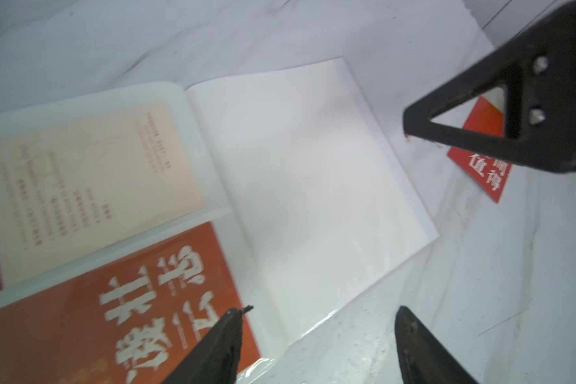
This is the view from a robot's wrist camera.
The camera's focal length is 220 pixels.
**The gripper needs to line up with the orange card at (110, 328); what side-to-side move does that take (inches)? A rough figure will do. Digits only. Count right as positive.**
-5

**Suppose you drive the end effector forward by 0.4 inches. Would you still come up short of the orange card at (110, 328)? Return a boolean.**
true

